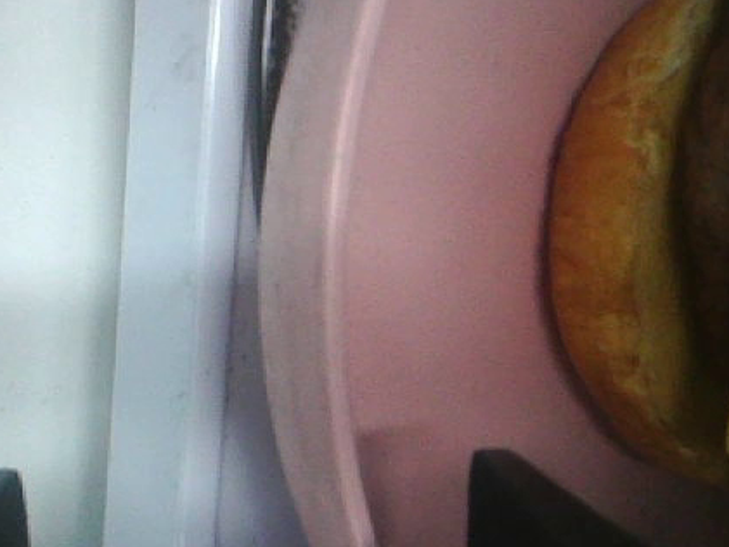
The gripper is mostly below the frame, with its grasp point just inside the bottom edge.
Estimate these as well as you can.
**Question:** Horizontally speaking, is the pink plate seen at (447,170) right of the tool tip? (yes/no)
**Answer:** yes

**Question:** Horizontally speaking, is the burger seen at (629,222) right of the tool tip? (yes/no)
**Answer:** yes

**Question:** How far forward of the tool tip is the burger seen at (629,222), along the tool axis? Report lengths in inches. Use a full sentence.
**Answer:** The gripper's remaining advance to be level with the burger seen at (629,222) is 2.2 in.

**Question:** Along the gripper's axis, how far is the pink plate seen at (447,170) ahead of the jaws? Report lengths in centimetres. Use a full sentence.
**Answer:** Ignoring sideways offset, the pink plate seen at (447,170) is ahead of the fingertips along the gripper's pointing direction by 5.7 cm.

